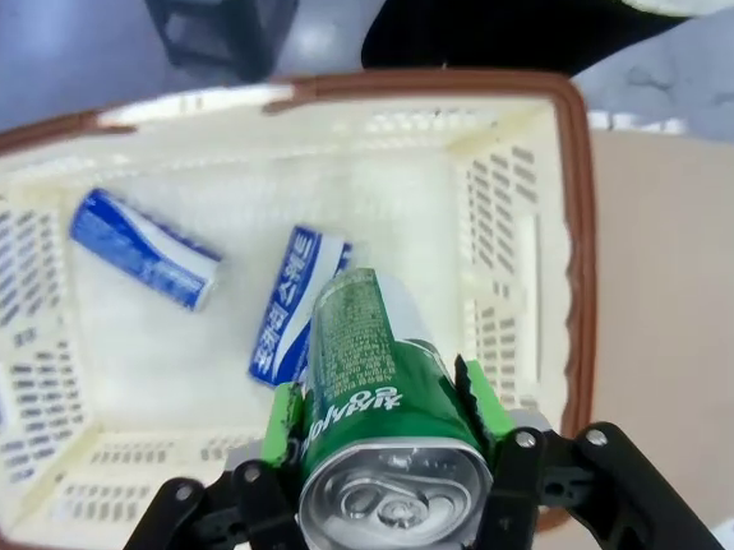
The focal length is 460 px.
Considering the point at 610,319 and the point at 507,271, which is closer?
the point at 507,271

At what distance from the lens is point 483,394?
0.13 meters

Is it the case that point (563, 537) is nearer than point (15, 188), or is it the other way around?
point (15, 188)

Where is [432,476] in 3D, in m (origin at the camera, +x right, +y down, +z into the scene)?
(0.015, 0.045, 0.097)

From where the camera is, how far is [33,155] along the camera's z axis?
0.20 metres

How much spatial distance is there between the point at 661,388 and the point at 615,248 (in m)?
0.19

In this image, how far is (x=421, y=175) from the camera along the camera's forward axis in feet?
1.31

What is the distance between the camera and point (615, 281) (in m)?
0.44

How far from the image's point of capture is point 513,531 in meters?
0.07

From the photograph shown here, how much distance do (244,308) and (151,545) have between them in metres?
0.33

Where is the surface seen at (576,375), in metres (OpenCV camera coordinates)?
(0.111, 0.053, 0.225)

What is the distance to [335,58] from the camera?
109.3 centimetres

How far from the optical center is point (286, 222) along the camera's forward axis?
392mm

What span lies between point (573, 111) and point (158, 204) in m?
0.33

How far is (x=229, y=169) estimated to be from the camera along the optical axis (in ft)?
1.25

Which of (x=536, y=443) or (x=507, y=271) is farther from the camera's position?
(x=507, y=271)

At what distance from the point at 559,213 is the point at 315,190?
224mm
